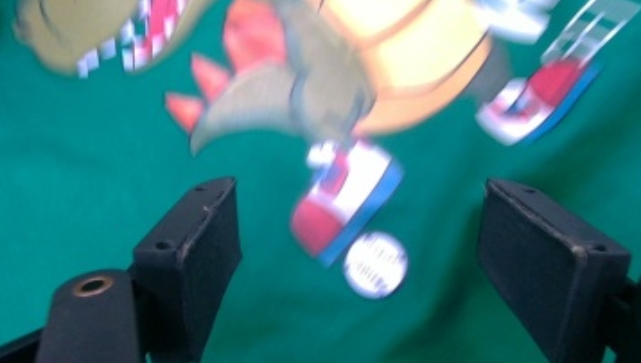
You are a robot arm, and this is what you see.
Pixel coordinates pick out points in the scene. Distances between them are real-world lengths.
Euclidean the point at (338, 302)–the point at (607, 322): 0.07 m.
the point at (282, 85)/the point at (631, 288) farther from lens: The point at (282, 85).
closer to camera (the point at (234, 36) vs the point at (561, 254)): The point at (561, 254).
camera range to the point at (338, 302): 0.12 m.
